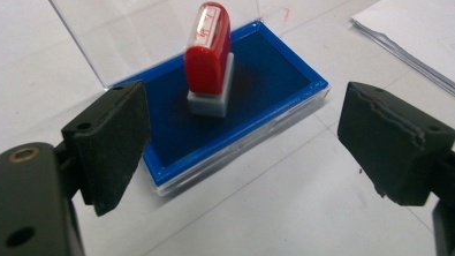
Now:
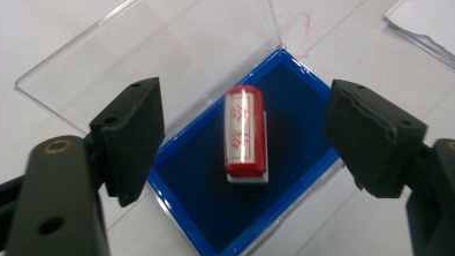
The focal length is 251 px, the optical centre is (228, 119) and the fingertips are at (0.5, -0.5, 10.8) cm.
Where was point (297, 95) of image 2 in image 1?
[266, 56]
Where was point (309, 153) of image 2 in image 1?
[267, 99]
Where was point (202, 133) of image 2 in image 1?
[173, 71]
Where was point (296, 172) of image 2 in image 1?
[253, 111]
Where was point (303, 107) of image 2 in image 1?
[270, 65]
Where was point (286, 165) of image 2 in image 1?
[244, 105]
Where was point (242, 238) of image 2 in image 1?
[188, 158]
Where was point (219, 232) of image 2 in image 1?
[170, 149]
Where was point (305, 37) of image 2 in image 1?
[283, 24]
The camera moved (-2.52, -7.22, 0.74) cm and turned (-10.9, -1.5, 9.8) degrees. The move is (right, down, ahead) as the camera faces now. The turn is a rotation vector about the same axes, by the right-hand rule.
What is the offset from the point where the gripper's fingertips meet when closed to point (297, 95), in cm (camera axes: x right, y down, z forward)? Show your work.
In image 1: (266, 56)
Lens distortion: small
Without the rotation = (266, 56) rotated by (10.9, 1.5, -9.8) degrees = (259, -5)
Shift in y = -5 - 95 = -100 px
Pixels from centre = -5 - 119 = -124 px
Depth = (focal length × move down - pixels from centre × move ahead) / shift = (251 × (-7.22) - (-124) × 0.74) / (-100) = (-1812.22 - (-91.76)) / (-100) = -1720.46 / (-100) = 17.2 cm
Right of the camera = (x - centre x) × depth / focal length = (297 - 228) × 17.2 / 251 = 4.7 cm
Down from the camera = (y - centre y) × depth / focal length = (95 - 119) × 17.2 / 251 = -1.6 cm
From the fingertips = (right, down, depth) - fingertips = (4.7, -1.6, 17.2) - (0.5, -0.5, 10.8) = (4.2, -1.1, 6.4) cm
Between the fingers? no
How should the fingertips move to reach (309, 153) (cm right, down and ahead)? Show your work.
In image 1: (267, 99)
Lens distortion: small
Without the rotation = (267, 99) rotated by (10.9, 1.5, -9.8) degrees = (267, 42)
Shift in y = 42 - 153 = -111 px
Pixels from centre = 42 - 119 = -77 px
Depth = (focal length × move down - pixels from centre × move ahead) / shift = (251 × (-7.22) - (-77) × 0.74) / (-111) = (-1812.22 - (-56.98)) / (-111) = -1755.24 / (-111) = 15.8 cm
Right of the camera = (x - centre x) × depth / focal length = (309 - 228) × 15.8 / 251 = 5.1 cm
Down from the camera = (y - centre y) × depth / focal length = (153 - 119) × 15.8 / 251 = 2.1 cm
From the fingertips = (right, down, depth) - fingertips = (5.1, 2.1, 15.8) - (0.5, -0.5, 10.8) = (4.6, 2.6, 5.0) cm
Between the fingers? no
